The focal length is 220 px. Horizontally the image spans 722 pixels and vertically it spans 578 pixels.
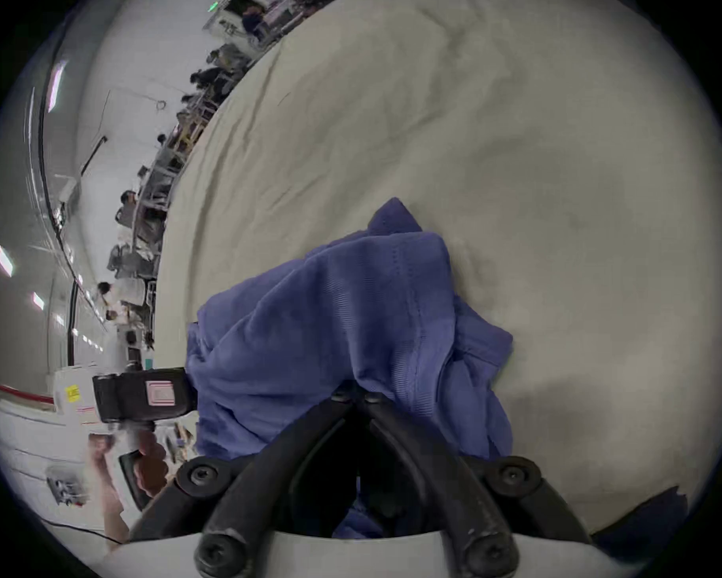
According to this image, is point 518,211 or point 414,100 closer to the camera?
point 518,211

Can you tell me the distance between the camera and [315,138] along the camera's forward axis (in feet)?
0.544

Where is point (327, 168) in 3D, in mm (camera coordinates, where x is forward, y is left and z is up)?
(150, 24, 89)

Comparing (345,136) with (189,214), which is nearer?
(345,136)

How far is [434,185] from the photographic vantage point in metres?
0.102

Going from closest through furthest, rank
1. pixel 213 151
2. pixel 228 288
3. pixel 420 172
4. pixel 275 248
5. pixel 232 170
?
pixel 420 172, pixel 275 248, pixel 228 288, pixel 232 170, pixel 213 151

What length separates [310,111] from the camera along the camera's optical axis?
0.594 ft

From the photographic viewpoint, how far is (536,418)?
64mm

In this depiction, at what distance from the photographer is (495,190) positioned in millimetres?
84

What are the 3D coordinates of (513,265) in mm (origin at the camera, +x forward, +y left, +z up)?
(78, -62, 10)

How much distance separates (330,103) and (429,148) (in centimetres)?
13.3

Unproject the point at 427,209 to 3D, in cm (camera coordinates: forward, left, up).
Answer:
(10.3, -3.3, 3.9)

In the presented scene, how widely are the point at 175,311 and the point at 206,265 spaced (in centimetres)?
23.9

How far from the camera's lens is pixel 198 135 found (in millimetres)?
3254

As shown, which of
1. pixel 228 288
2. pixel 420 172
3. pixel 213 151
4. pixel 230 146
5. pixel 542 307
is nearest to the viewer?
pixel 542 307

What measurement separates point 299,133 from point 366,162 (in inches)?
4.44

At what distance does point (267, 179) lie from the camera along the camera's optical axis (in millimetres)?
201

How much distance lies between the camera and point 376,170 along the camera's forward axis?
0.408ft

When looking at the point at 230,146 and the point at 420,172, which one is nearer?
the point at 420,172

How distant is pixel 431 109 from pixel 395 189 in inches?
2.42

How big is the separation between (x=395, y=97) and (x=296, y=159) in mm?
101

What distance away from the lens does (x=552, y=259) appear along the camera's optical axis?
2.69 inches

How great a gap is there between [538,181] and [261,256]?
0.200 m
